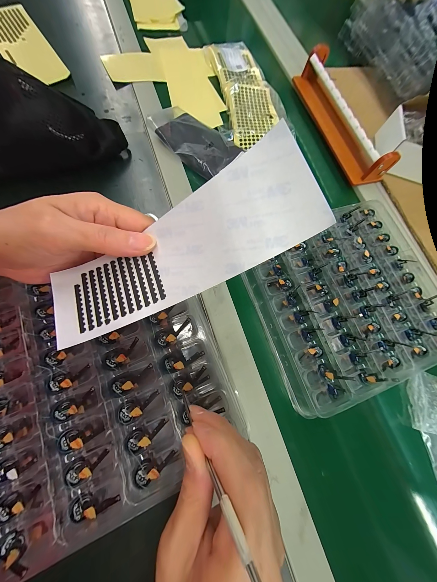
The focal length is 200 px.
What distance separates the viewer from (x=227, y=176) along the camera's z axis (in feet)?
0.390

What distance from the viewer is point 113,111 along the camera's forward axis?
35.4cm

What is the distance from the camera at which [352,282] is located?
29.0 centimetres

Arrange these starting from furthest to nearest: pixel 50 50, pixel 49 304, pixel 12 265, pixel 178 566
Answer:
pixel 50 50 > pixel 49 304 > pixel 12 265 > pixel 178 566

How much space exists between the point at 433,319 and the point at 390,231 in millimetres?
147

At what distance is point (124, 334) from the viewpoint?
194 mm

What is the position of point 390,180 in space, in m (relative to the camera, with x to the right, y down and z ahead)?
(0.331, -0.212, 0.379)

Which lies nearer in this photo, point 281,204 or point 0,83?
point 281,204

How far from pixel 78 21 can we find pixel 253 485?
78.5 centimetres

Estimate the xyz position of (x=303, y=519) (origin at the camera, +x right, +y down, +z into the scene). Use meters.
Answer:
(0.097, 0.260, 0.224)

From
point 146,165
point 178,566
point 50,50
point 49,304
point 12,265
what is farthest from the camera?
point 50,50

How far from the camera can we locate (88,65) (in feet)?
1.265

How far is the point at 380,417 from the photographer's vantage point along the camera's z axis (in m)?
0.587

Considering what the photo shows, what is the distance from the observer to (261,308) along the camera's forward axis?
0.906ft

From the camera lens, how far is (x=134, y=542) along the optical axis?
27.1 centimetres

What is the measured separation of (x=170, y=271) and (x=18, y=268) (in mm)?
110

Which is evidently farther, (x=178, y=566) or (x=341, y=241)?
(x=341, y=241)

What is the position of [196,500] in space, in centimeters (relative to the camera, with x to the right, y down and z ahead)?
(-1.2, 11.5, 10.8)

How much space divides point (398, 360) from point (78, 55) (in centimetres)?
76.8

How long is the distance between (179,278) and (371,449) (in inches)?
29.75

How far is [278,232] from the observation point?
114mm

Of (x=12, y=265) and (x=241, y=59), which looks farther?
(x=241, y=59)

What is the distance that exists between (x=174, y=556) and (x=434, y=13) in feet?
2.857
